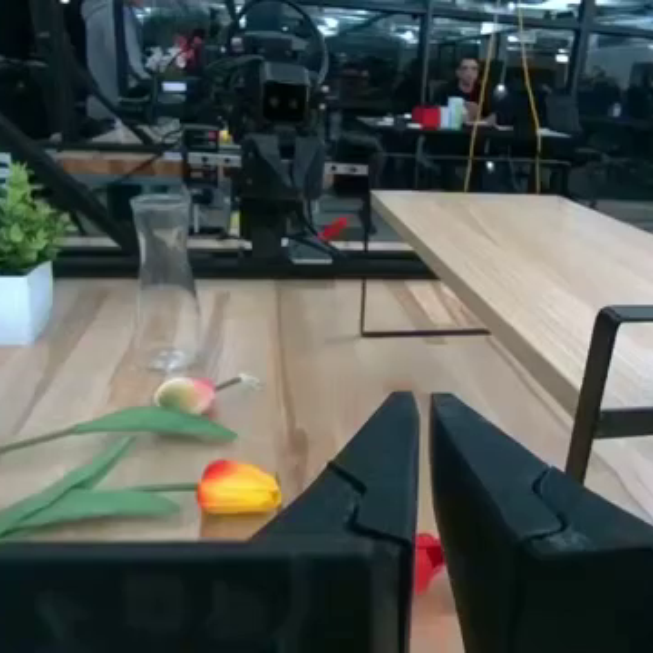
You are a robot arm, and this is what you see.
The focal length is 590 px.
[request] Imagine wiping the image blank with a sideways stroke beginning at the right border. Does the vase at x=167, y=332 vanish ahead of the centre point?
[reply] no
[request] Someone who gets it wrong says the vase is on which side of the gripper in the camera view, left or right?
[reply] right
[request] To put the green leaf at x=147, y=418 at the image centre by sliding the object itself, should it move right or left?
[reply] right
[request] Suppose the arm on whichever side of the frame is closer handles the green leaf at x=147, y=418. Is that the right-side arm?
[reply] no
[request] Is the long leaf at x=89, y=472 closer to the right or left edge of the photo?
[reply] left
